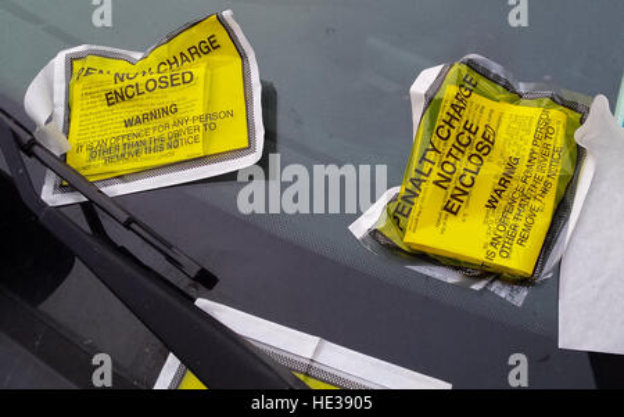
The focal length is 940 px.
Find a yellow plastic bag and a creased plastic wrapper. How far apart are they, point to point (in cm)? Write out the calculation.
Yellow plastic bag: at (153, 108), depth ≈ 66.5 cm
Creased plastic wrapper: at (483, 180), depth ≈ 62.0 cm
Offset in the image plane ≈ 23.2 cm
Depth offset = 66.5 - 62.0 = 4.5 cm
Distance = sqrt(offset in the image plane^2 + depth offset^2) = sqrt(23.2^2 + 4.5^2) = 23.6 cm
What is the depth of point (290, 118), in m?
0.653
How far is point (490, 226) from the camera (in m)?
0.618
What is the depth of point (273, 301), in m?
0.617
